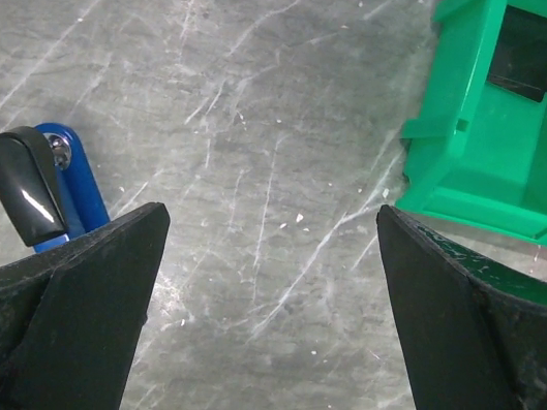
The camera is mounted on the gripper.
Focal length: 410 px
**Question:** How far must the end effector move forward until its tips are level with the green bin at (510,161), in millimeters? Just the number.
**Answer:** 125

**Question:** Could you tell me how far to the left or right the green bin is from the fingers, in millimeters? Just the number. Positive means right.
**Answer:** +171

